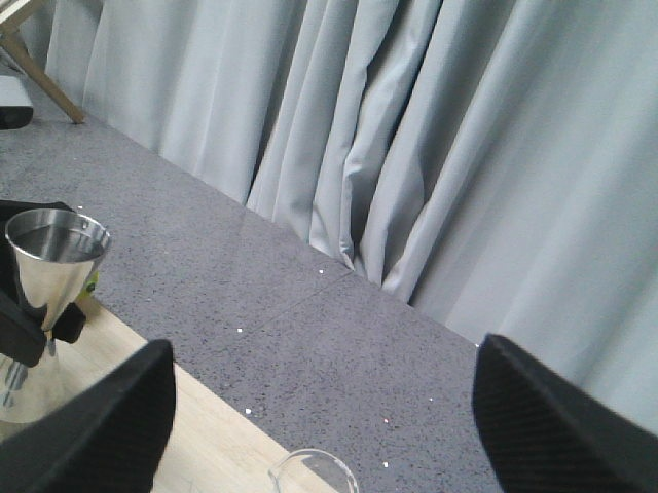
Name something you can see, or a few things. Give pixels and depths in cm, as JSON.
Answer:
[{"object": "jigger", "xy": [51, 267], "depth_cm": 24.2}]

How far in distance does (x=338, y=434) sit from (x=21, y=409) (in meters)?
0.24

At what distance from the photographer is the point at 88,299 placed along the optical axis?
1.467 ft

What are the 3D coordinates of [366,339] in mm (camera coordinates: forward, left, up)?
(563, -38, -116)

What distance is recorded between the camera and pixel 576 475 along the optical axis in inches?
2.92

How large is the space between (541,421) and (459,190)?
53.5cm

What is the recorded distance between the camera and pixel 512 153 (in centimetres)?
59.6

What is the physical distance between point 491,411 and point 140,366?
7.2 cm

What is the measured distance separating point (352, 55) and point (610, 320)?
0.42 meters

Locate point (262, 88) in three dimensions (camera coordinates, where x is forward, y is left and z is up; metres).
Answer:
(0.717, 0.099, 0.209)

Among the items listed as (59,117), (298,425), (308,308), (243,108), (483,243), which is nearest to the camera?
(298,425)

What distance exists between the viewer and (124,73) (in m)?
0.83

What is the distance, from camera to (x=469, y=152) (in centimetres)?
57.8

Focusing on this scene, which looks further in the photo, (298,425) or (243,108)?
(243,108)

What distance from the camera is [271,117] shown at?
74.7 cm

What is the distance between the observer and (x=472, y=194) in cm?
62.6

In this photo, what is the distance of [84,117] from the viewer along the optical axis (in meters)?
0.88

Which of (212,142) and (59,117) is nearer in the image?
(212,142)
